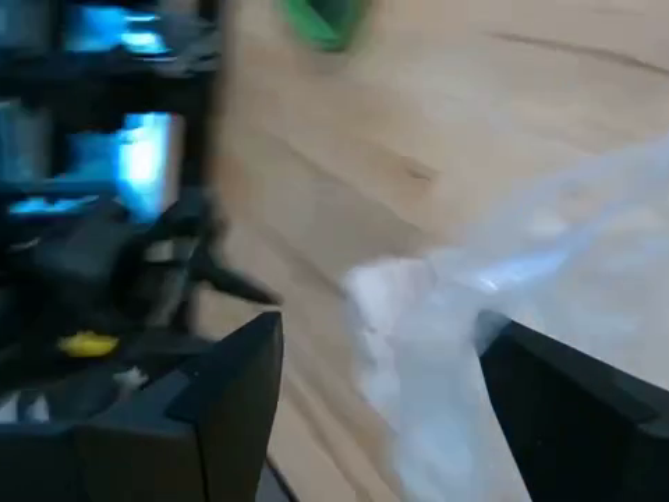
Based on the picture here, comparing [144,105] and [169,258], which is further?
[144,105]

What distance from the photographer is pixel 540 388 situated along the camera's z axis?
7.8 cm

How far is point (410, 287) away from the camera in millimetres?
341

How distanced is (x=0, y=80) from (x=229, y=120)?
0.726 feet

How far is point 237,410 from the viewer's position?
0.242 ft

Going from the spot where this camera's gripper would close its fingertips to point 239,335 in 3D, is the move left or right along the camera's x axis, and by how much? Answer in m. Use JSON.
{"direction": "left", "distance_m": 0.031}

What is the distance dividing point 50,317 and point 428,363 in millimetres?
275

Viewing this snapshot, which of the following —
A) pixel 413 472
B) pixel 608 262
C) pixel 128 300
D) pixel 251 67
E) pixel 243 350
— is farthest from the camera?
pixel 251 67

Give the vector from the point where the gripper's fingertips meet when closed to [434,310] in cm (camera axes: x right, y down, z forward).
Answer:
(6.0, 2.4, 21.6)

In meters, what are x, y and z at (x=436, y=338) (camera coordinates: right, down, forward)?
(0.074, 0.063, 0.326)

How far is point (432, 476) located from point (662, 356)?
0.19 metres

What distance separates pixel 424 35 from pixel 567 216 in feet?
0.52

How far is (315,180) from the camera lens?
42.0 centimetres

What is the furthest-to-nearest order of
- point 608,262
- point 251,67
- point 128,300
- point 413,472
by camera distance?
point 251,67 > point 413,472 > point 128,300 > point 608,262

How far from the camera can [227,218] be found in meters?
0.57

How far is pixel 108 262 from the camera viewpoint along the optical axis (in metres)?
0.29

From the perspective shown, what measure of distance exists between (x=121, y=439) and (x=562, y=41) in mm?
276

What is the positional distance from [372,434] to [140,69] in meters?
0.44

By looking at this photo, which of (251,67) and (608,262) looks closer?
(608,262)

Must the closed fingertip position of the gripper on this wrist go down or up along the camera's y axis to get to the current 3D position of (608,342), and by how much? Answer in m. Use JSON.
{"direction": "down", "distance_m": 0.030}

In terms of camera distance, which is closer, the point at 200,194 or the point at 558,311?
the point at 558,311

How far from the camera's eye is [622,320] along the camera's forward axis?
0.23 meters

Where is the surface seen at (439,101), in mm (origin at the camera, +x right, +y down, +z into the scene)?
(71, -102, 305)

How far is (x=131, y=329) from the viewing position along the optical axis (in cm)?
31.2

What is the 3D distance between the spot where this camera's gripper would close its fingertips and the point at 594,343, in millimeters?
187

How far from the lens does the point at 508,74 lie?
266 millimetres

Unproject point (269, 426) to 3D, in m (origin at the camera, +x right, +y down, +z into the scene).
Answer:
(-0.014, 0.037, 0.095)
